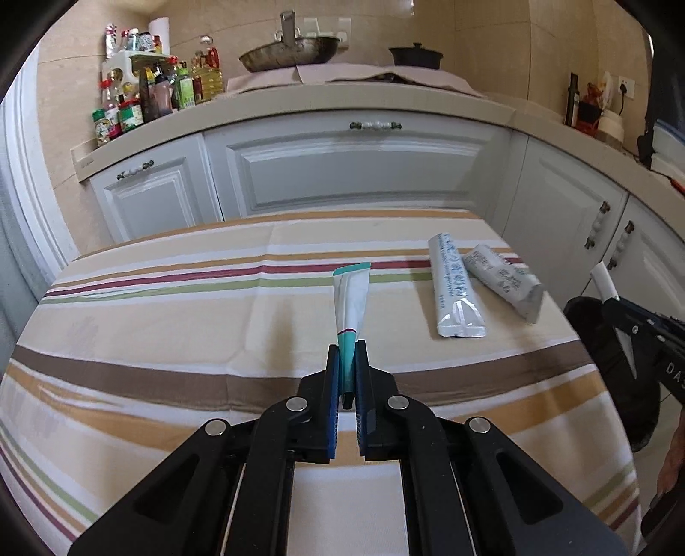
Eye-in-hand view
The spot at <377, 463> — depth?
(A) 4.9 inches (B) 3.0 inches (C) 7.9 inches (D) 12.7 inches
(A)
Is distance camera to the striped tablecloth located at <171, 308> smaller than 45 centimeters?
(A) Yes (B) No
(A)
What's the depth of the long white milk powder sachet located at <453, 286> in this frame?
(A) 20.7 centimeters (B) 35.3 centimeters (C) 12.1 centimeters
(A)
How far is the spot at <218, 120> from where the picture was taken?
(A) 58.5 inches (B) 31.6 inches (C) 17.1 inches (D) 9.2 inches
(C)
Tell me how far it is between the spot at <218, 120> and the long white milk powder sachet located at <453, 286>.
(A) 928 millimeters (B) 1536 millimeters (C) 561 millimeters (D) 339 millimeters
(C)
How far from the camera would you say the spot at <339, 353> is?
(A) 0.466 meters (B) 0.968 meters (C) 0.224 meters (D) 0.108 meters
(D)
